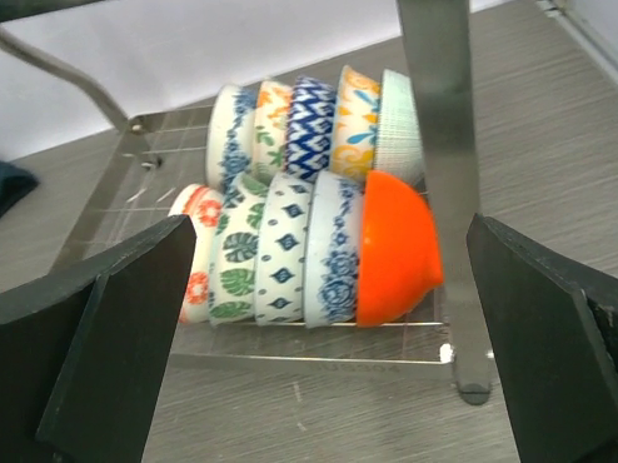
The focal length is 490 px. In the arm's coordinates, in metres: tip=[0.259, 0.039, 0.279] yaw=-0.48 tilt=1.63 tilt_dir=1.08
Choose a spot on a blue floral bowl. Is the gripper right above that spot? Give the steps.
Blue floral bowl: pixel (335, 215)
Where the gripper would land: (433, 451)
Gap right in the picture ≈ -0.033 m
Gap up in the picture ≈ 0.109 m
Picture right, in the arm's axes = (cos(yaw), sin(yaw)) = (cos(-0.48), sin(-0.48)) = (0.887, -0.462)
Picture up, in the arm's axes = (-sin(yaw), cos(yaw)) = (0.462, 0.887)
Move = gap right × picture right + gap up × picture up = -0.033 × (0.887, -0.462) + 0.109 × (0.462, 0.887) = (0.021, 0.112) m
Goal = tip + move = (0.259, 0.039) + (0.021, 0.112) = (0.280, 0.151) m
Distance to move = √(0.021² + 0.112²) = 0.114 m
Lined up (within 0.02 m)? 0.114 ≥ 0.02, so no
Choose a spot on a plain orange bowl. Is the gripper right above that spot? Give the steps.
Plain orange bowl: pixel (399, 257)
Where the gripper would land: (433, 451)
Gap right in the picture ≈ 0.003 m
Gap up in the picture ≈ 0.085 m
Picture right, in the arm's axes = (cos(yaw), sin(yaw)) = (cos(-0.48), sin(-0.48)) = (0.887, -0.462)
Picture up, in the arm's axes = (-sin(yaw), cos(yaw)) = (0.462, 0.887)
Move = gap right × picture right + gap up × picture up = 0.003 × (0.887, -0.462) + 0.085 × (0.462, 0.887) = (0.042, 0.074) m
Goal = tip + move = (0.259, 0.039) + (0.042, 0.074) = (0.301, 0.113) m
Distance to move = √(0.042² + 0.074²) = 0.085 m
Lined up (within 0.02 m)? 0.085 ≥ 0.02, so no
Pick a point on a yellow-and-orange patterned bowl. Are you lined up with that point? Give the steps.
Yellow-and-orange patterned bowl: pixel (358, 93)
Where the gripper would land: (433, 451)
Gap right in the picture ≈ -0.015 m
Gap up in the picture ≈ 0.228 m
Picture right, in the arm's axes = (cos(yaw), sin(yaw)) = (cos(-0.48), sin(-0.48)) = (0.887, -0.462)
Picture up, in the arm's axes = (-sin(yaw), cos(yaw)) = (0.462, 0.887)
Move = gap right × picture right + gap up × picture up = -0.015 × (0.887, -0.462) + 0.228 × (0.462, 0.887) = (0.092, 0.209) m
Goal = tip + move = (0.259, 0.039) + (0.092, 0.209) = (0.351, 0.248) m
Distance to move = √(0.092² + 0.209²) = 0.228 m
Lined up (within 0.02 m)? 0.228 ≥ 0.02, so no
